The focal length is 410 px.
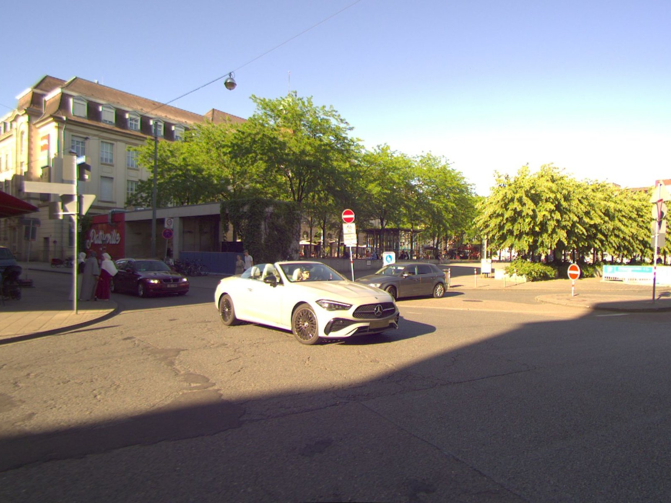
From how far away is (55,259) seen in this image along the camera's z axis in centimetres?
4235

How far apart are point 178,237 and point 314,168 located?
11.9m

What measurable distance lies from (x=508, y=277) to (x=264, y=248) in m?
15.6

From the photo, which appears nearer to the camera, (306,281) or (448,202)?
(306,281)

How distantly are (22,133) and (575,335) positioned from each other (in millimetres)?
66962

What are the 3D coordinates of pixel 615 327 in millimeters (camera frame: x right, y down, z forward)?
(6057, 1577, 8761)

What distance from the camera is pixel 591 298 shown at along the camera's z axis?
14071 millimetres

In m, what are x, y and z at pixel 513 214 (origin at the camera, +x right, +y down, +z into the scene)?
(11.15, -2.21, 25.47)

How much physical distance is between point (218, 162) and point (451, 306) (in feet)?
111

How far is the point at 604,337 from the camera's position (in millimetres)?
7578

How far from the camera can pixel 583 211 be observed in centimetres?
3039

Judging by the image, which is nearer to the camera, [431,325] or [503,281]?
[431,325]

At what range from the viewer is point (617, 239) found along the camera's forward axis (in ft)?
109

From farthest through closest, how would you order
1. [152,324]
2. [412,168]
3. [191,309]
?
[412,168] > [191,309] > [152,324]

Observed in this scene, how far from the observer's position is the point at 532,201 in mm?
25391

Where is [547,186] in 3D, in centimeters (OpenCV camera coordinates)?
(1329, -389, 2548)

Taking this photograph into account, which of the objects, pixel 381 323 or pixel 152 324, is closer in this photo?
pixel 381 323

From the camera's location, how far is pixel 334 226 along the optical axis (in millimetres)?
75084

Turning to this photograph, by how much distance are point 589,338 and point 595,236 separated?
29823 millimetres

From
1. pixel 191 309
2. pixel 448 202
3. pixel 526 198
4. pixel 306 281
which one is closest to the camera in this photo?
pixel 306 281

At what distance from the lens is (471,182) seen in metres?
56.5

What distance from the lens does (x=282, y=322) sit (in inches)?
291

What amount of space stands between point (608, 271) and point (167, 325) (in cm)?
2693
